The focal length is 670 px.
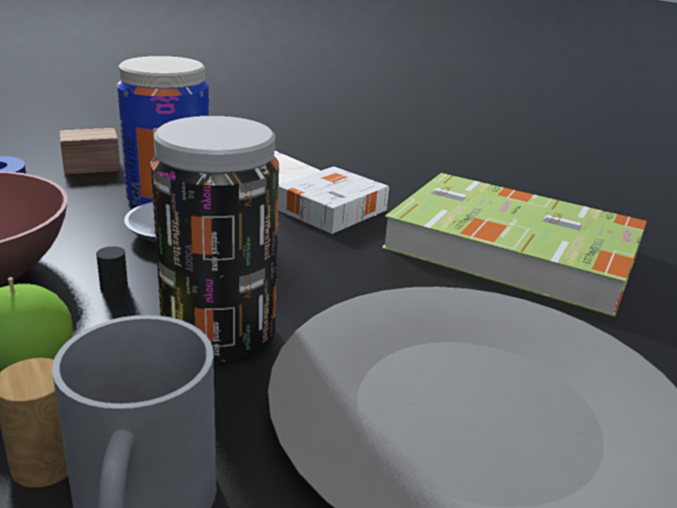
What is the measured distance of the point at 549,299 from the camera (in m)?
0.566

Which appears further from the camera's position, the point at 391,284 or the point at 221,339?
the point at 391,284

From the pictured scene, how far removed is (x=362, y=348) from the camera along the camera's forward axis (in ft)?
1.541

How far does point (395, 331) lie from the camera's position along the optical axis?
0.491 m

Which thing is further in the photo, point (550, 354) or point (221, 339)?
point (550, 354)

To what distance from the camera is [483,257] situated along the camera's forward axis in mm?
586

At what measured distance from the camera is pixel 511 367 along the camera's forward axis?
468mm

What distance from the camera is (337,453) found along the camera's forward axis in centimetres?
37.2

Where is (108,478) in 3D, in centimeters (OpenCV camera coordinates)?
(-9.2, 9.0, 26.6)

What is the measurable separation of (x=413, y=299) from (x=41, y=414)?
0.283 meters

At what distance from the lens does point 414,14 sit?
2.193 meters

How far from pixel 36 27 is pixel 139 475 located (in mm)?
1557

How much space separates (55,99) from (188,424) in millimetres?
868

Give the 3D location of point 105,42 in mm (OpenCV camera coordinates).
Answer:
(-513, -467, 1455)

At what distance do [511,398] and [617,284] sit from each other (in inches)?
6.48

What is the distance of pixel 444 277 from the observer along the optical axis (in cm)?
58.8

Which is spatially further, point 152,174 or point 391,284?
point 391,284
